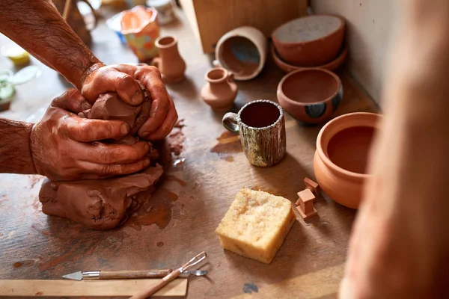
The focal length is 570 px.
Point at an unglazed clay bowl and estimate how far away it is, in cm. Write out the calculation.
Position in the image: (345, 156)
Endpoints: (336, 201), (354, 113)
Apparent size = sqrt((354 - 336)^2 + (201 - 113)^2) = 90 px
Real size ≈ 12.5 cm
Depth = focal length * real size / apparent size = 570 * 12.5 / 90 = 79.2 cm
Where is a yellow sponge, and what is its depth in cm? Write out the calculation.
Position in the image: (256, 225)
Endpoints: (223, 247), (289, 201)
Apparent size = sqrt((289 - 223)^2 + (247 - 201)^2) = 80 px
Real size ≈ 10.7 cm
Depth = focal length * real size / apparent size = 570 * 10.7 / 80 = 76.2 cm
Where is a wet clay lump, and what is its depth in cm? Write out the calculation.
Position in the image: (109, 190)
Endpoints: (81, 222), (148, 93)
Apparent size = sqrt((148 - 81)^2 + (222 - 93)^2) = 145 px
Real size ≈ 20.8 cm
Depth = focal length * real size / apparent size = 570 * 20.8 / 145 = 81.8 cm
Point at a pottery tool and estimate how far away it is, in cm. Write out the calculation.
Position in the image: (126, 273)
Endpoints: (62, 276), (206, 272)
Apparent size = sqrt((206 - 62)^2 + (276 - 272)^2) = 144 px
Real size ≈ 19.0 cm
Depth = focal length * real size / apparent size = 570 * 19.0 / 144 = 75.2 cm
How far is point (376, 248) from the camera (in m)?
0.501
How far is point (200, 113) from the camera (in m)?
1.015
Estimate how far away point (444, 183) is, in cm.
48.0
